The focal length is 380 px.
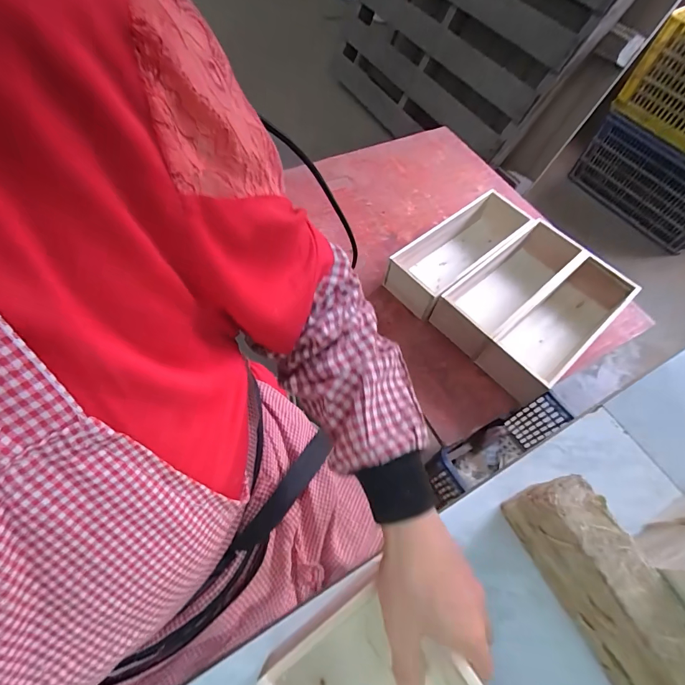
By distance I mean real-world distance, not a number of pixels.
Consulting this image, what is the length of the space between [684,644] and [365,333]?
0.322 metres

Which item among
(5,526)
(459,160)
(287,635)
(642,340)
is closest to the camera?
(5,526)

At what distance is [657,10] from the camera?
1208mm

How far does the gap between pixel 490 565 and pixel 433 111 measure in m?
1.687

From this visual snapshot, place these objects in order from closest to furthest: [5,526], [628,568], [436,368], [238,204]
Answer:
1. [5,526]
2. [238,204]
3. [628,568]
4. [436,368]

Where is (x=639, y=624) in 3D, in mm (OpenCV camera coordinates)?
(218, 207, 279)

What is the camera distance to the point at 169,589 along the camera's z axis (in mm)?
192

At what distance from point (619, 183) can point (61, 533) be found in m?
1.892

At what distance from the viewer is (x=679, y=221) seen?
139.0 cm

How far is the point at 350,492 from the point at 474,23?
1.494 meters

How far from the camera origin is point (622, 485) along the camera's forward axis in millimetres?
430

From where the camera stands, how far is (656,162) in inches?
51.13

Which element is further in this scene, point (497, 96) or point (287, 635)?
point (497, 96)

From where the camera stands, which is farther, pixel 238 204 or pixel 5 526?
pixel 238 204

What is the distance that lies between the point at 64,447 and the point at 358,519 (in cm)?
36.7

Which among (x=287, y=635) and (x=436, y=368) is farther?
(x=436, y=368)

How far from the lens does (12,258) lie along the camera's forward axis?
0.120 metres

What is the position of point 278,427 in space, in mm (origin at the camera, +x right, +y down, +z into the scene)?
(-70, 93, 414)

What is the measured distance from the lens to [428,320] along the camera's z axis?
0.804 meters

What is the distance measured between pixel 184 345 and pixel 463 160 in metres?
1.071

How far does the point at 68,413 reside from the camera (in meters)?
0.138

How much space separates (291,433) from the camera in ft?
1.373

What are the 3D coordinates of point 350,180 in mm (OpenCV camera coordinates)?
(21, -426, 1001)
